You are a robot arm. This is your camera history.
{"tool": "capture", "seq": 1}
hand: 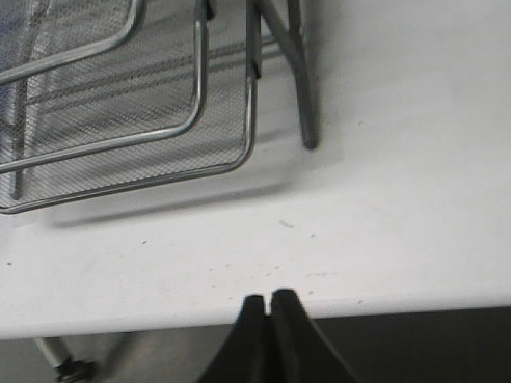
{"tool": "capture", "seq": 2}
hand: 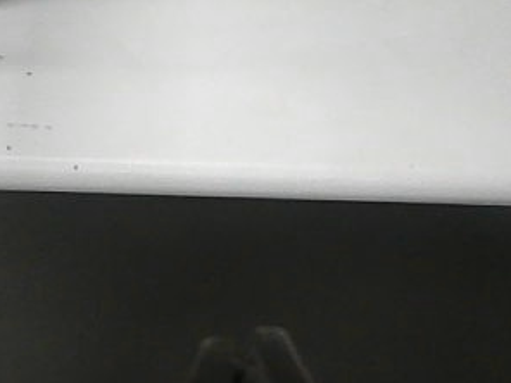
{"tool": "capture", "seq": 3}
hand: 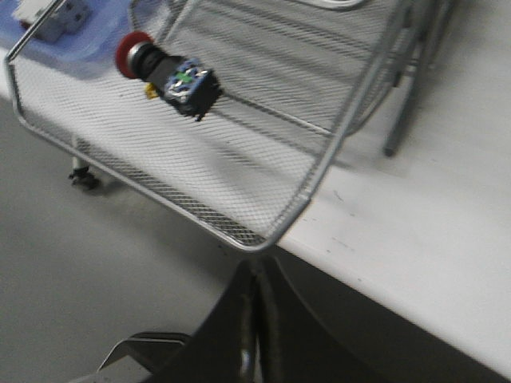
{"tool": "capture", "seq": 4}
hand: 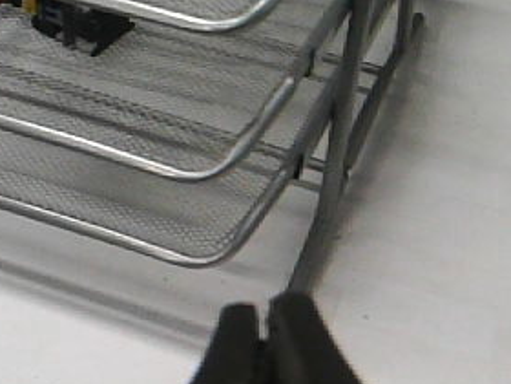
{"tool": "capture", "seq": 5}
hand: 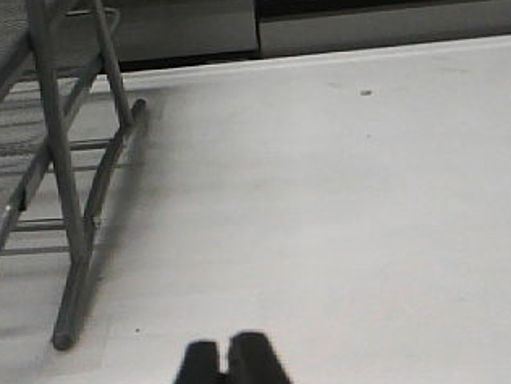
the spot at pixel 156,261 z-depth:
18 inches.
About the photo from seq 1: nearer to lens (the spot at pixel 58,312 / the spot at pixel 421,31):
The spot at pixel 421,31.
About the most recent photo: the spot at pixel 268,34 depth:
27 inches.
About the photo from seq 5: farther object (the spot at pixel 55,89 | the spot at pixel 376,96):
The spot at pixel 376,96.
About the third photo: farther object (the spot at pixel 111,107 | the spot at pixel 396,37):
The spot at pixel 111,107.
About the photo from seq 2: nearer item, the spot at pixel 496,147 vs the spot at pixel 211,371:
The spot at pixel 211,371.
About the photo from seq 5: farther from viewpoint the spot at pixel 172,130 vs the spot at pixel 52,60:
The spot at pixel 172,130.
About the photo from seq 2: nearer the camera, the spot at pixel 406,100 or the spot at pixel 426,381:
The spot at pixel 406,100.
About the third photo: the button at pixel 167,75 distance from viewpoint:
11 inches.
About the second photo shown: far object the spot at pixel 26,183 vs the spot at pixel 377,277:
The spot at pixel 377,277.
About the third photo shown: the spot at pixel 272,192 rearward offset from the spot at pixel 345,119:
5 inches.
